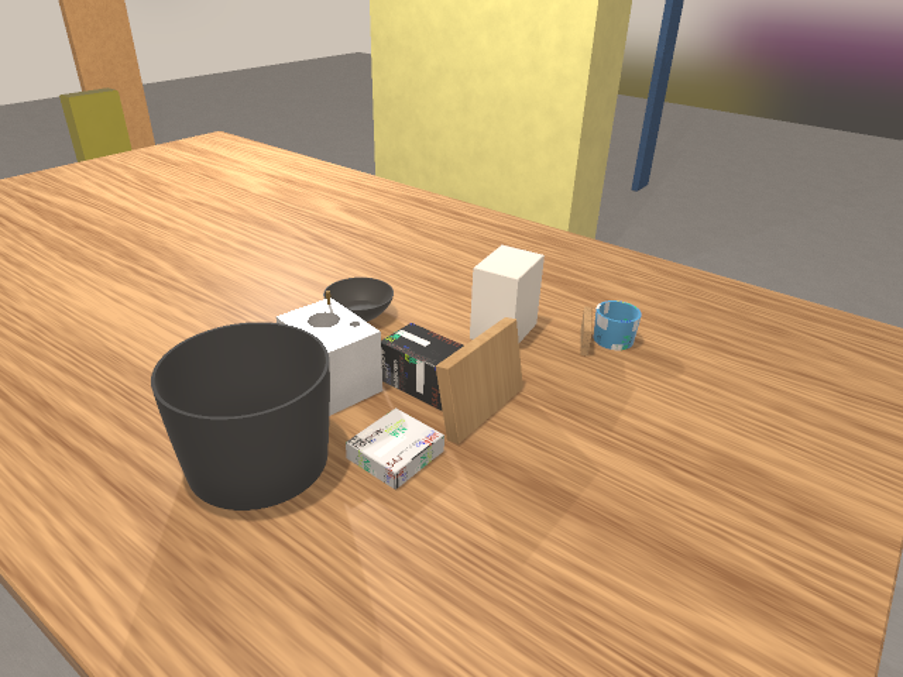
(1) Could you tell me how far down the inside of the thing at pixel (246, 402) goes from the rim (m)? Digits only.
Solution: 0.095
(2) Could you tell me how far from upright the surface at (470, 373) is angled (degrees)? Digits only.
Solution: 11
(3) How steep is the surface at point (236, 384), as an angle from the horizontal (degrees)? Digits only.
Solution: 85
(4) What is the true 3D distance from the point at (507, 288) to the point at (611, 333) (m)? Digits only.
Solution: 0.134
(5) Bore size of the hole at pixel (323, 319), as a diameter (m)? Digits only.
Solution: 0.032
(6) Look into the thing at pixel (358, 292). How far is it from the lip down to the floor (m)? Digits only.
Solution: 0.024
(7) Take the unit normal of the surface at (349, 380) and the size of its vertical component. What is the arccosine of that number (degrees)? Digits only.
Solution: 90
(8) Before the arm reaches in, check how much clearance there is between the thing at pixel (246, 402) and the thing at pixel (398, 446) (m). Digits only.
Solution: 0.015
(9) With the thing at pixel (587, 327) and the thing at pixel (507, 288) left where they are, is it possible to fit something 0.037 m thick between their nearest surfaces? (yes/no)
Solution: yes
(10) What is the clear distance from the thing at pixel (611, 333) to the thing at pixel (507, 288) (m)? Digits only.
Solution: 0.067
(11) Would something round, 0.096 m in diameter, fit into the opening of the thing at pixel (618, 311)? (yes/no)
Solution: no
